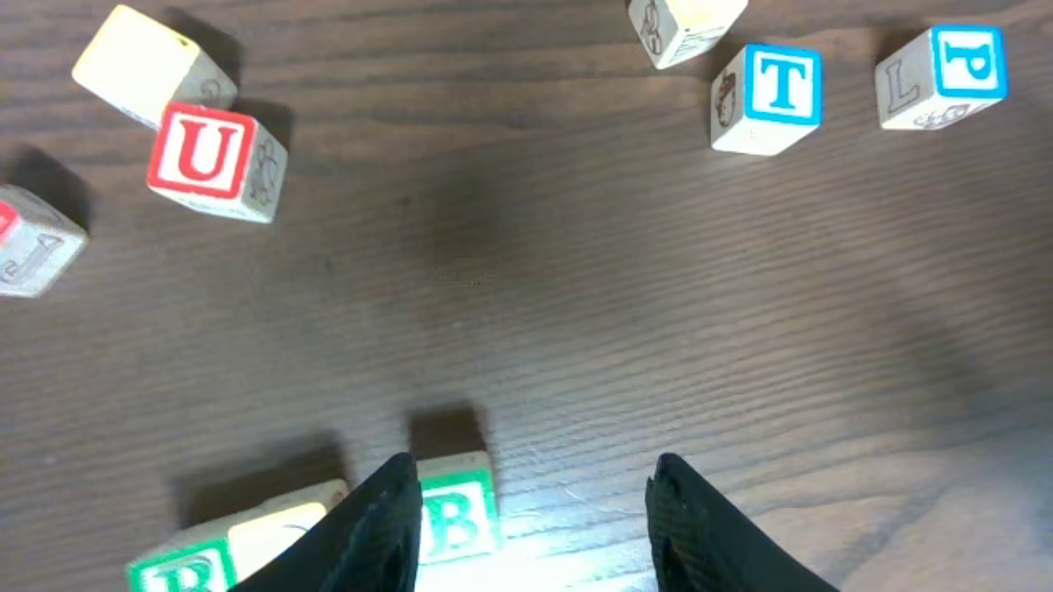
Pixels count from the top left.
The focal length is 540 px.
1. To crop this photo so the cube at (x=765, y=91) is cut out but the pale block at (x=41, y=237) stays in, which side should be trimmed: right or left?
(1) left (2) right
2
2. Which horizontal direction in the image must a gripper holding the pale block at (x=41, y=237) go to deliver it to the cube at (x=765, y=91), right or left?
(1) left (2) right
2
3. Sweeping your gaze down the frame from its upper edge, which would you notice first, the pale block at (x=41, y=237) or the cube at (x=765, y=91)?
(1) the pale block (2) the cube
2
